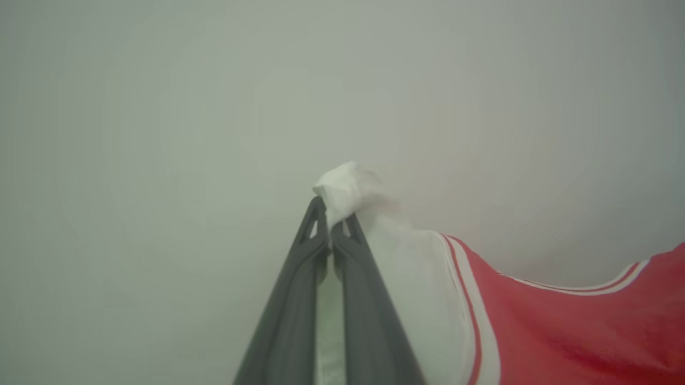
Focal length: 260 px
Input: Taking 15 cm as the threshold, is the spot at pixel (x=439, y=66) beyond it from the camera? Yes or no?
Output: yes
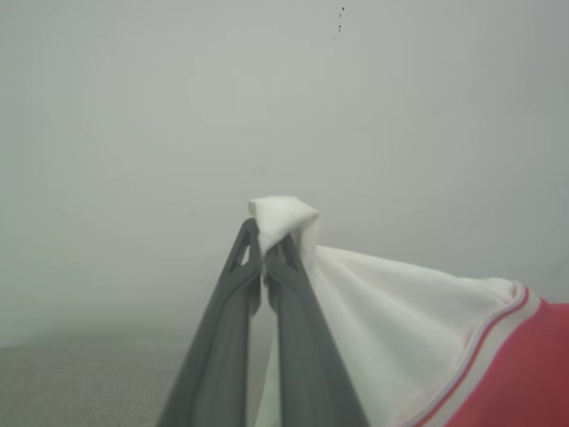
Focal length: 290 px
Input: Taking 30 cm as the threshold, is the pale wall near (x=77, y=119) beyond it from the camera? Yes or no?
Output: yes
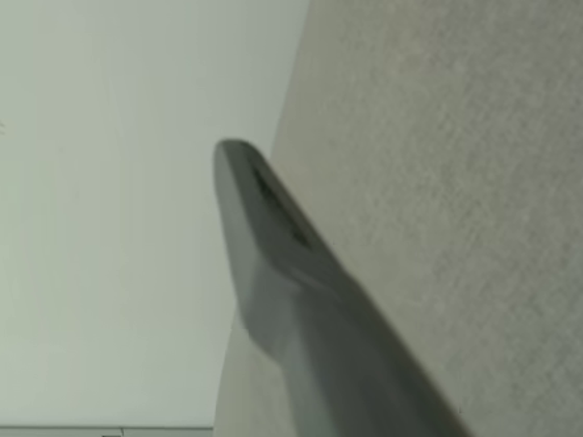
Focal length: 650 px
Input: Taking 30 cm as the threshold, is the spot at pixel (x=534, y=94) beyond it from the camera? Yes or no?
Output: no
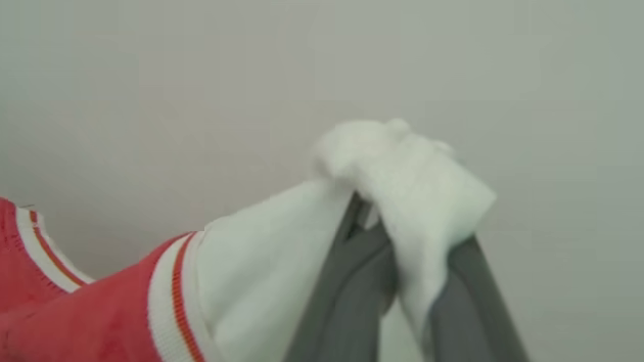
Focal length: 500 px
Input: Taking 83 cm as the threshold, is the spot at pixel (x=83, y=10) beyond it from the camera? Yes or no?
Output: no
